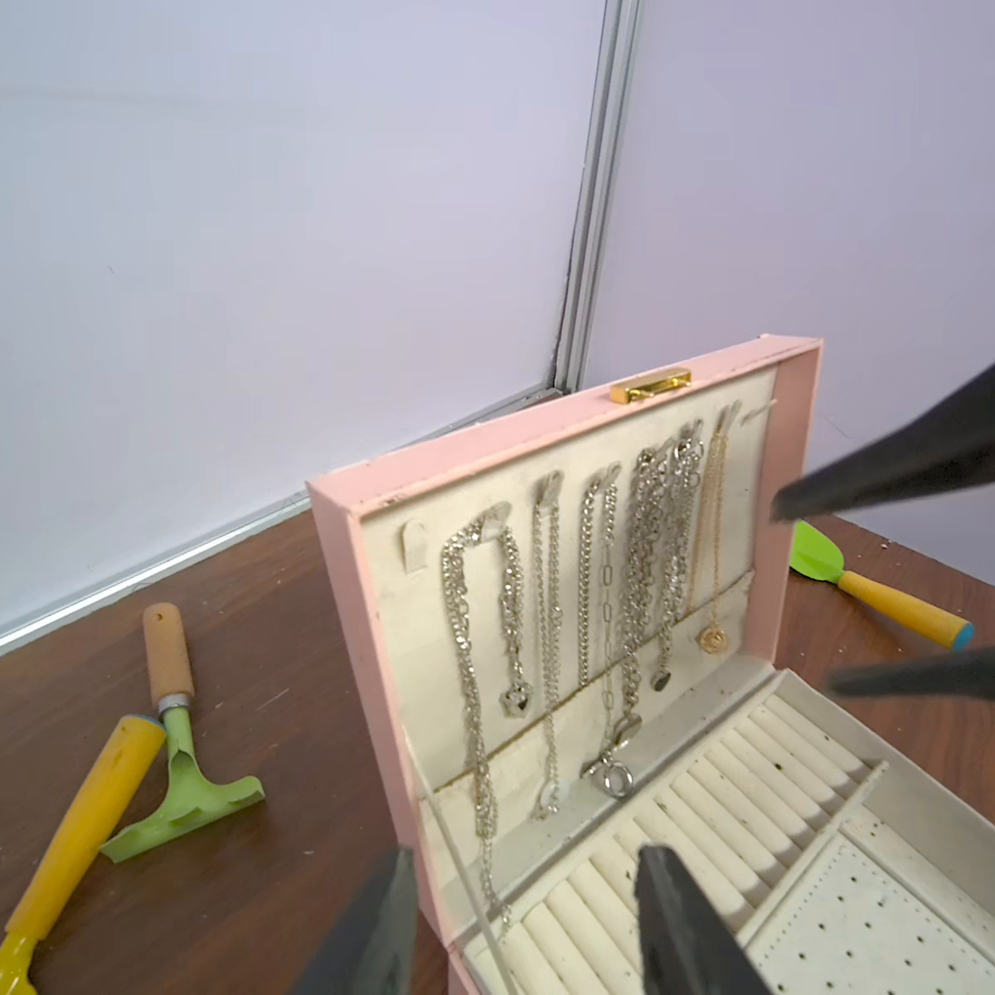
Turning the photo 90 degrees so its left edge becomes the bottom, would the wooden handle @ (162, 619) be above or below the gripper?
below
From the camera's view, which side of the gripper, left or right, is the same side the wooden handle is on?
left
